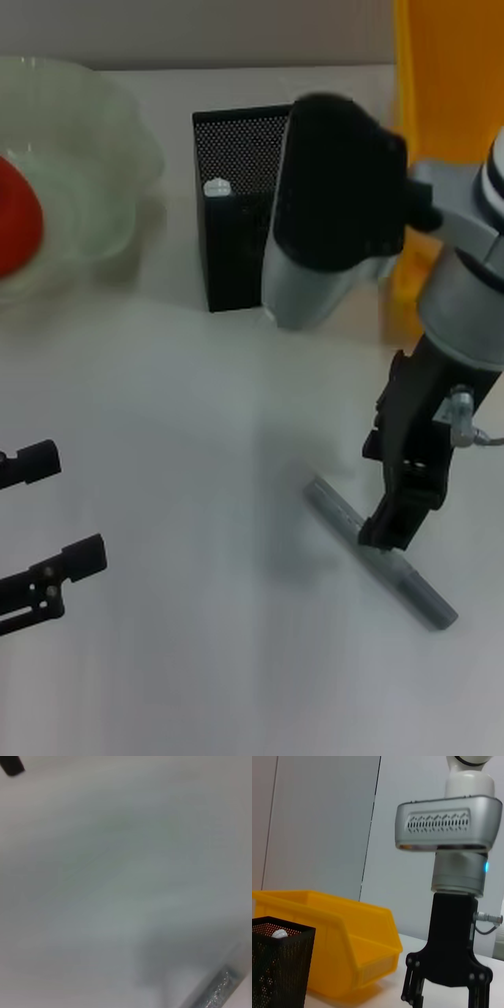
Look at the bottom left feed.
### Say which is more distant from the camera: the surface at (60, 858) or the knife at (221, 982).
the surface at (60, 858)

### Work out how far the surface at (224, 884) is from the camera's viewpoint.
22.6 centimeters

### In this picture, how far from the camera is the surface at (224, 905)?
22.2 centimeters

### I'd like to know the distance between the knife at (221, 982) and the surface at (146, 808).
13.2 centimeters

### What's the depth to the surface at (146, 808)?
24.7 centimeters

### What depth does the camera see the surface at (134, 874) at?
23.7 centimeters

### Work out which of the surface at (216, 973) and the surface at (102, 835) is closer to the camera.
the surface at (216, 973)

